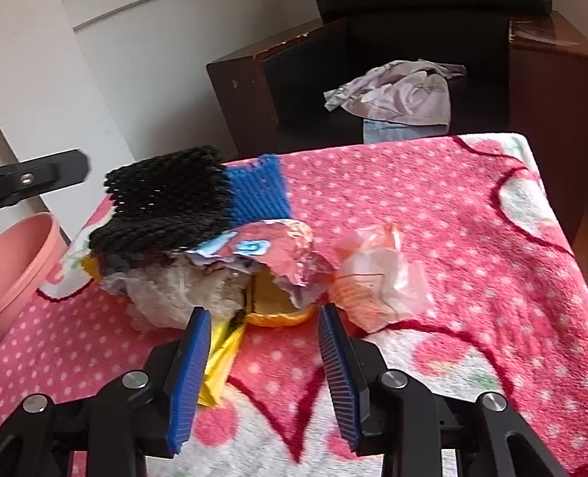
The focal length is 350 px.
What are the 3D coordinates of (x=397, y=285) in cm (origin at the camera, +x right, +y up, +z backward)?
(5.3, -2.4, -17.1)

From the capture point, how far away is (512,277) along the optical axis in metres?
0.197

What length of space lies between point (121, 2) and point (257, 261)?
3.695ft

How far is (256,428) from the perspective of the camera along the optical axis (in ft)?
0.561

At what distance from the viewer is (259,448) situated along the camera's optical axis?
161 millimetres

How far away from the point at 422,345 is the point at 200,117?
1.271 meters

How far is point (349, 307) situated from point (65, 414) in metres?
0.158

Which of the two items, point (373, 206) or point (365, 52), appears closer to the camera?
point (373, 206)

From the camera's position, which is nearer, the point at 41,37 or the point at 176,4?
the point at 41,37

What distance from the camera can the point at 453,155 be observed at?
0.988ft

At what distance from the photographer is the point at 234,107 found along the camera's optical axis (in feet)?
2.843

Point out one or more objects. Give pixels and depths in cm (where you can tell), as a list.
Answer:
- yellow wrapper [222, 350]: 19.7 cm
- pink polka-dot blanket [458, 215]: 25.2 cm
- black foam net [167, 204]
- blue net [258, 188]
- foil wrapper [262, 249]: 19.3 cm
- pink basin [4, 272]: 41.8 cm

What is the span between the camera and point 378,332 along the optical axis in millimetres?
203

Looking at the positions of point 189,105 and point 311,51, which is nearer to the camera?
point 311,51

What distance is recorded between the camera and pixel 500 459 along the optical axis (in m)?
0.050

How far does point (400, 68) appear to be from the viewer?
76.7 centimetres

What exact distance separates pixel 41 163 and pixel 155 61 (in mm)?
1122

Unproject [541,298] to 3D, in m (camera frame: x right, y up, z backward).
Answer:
(0.158, -0.039, -0.176)
